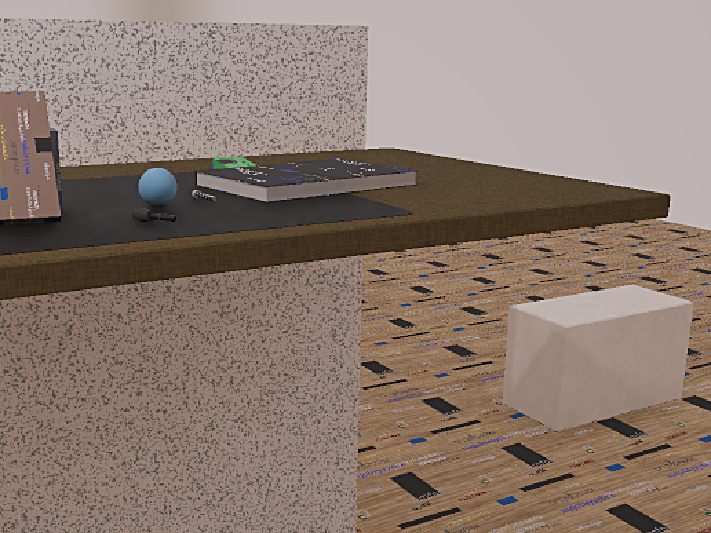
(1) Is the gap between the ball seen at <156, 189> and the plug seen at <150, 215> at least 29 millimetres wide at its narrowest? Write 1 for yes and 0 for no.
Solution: 1
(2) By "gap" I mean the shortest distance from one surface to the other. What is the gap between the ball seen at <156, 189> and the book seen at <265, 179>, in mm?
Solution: 89 millimetres.
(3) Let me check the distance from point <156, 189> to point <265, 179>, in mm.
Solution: 152 millimetres.
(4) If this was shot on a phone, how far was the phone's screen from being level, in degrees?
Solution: 76°.
